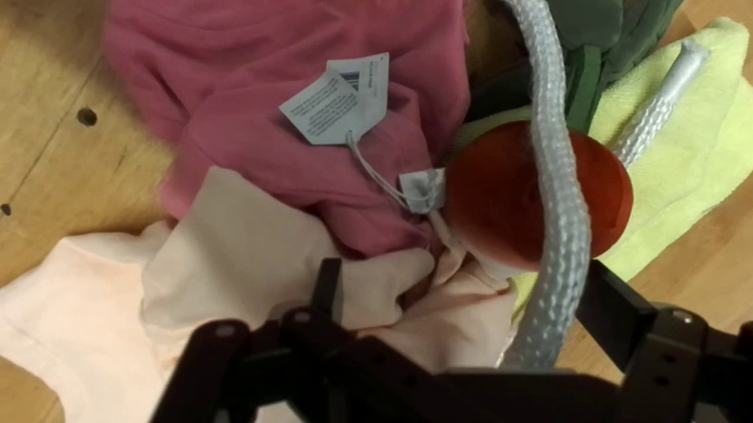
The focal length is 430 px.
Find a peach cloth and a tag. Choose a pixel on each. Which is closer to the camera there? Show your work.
Peach cloth: at (233, 265), depth ≈ 17.1 cm
Tag: at (422, 184), depth ≈ 19.7 cm
Compare the depths: 17.1 < 19.7
Answer: peach cloth
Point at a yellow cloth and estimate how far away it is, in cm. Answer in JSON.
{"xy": [694, 166], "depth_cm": 22.4}
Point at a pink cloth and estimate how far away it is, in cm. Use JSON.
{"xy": [213, 59], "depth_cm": 21.6}
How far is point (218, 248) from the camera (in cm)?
17.4
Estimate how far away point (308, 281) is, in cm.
16.6
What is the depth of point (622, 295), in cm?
12.9
